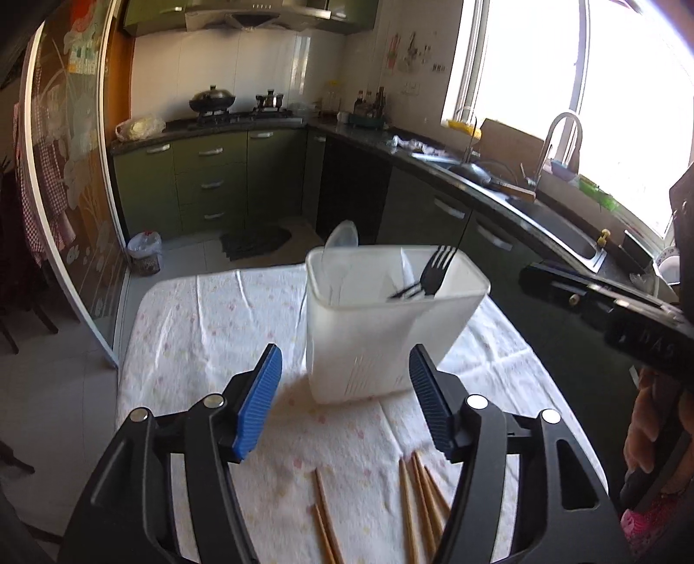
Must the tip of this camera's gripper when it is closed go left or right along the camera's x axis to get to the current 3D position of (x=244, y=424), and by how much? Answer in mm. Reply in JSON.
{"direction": "left", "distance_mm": 32}

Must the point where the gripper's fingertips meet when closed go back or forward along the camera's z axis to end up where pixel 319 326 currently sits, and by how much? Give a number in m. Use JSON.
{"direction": "forward", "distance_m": 0.045}

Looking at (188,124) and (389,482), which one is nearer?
(389,482)

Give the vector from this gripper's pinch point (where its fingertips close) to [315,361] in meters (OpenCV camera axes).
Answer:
(-0.023, 0.028, 0.078)

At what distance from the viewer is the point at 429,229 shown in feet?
2.911

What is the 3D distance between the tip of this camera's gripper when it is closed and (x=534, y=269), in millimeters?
129

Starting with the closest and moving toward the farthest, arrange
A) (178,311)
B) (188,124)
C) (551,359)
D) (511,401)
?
(511,401)
(178,311)
(551,359)
(188,124)

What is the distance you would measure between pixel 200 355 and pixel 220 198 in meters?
1.568

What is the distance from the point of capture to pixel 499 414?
6.8 cm

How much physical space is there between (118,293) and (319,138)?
147.4cm

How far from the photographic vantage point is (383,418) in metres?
0.261

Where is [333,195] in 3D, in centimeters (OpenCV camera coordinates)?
(-6.5, -49.6, 144.9)

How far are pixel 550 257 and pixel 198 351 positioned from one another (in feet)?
2.412

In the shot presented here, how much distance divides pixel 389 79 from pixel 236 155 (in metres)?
1.182

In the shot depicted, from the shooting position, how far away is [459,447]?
0.062 metres

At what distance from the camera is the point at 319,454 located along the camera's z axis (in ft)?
0.724

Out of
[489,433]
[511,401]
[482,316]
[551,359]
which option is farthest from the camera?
[551,359]

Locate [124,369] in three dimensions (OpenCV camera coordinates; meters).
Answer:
(-0.276, 0.107, 0.237)

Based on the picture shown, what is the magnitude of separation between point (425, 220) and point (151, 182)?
1.545 metres

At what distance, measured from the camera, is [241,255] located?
5.351ft

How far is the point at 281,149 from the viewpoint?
1542 millimetres

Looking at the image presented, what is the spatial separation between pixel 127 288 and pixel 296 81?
1.973 m

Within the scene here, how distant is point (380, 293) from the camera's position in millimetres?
237

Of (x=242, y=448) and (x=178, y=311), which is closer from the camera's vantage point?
(x=242, y=448)

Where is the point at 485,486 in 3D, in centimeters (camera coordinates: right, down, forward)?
(3.4, 4.9, 4.4)

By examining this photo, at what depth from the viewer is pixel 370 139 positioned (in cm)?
115.4
